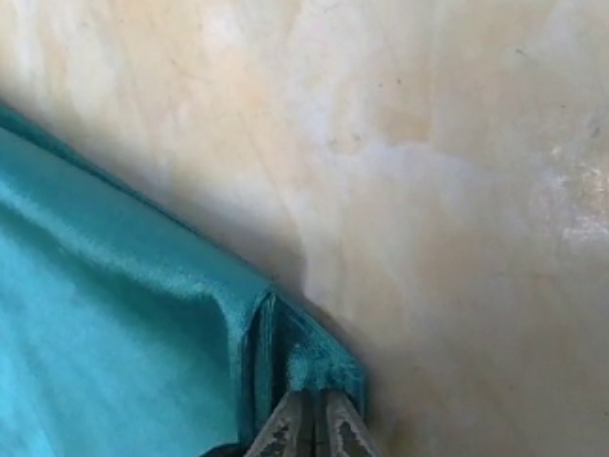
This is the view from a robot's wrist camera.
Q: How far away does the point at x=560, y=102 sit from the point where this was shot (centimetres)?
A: Its depth is about 9.8 centimetres.
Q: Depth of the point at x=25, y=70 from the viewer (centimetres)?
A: The point at x=25, y=70 sits about 21.8 centimetres away.
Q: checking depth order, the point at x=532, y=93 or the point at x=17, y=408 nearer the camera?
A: The point at x=532, y=93, it seems.
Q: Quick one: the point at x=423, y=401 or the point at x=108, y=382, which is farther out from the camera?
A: Farther: the point at x=108, y=382
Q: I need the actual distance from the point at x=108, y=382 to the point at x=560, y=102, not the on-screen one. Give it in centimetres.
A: Straight line: 15.7 centimetres.
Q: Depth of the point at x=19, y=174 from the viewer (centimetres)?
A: It's about 20.7 centimetres away.
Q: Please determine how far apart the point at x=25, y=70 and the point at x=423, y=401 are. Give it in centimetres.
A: Best guess: 14.3 centimetres.
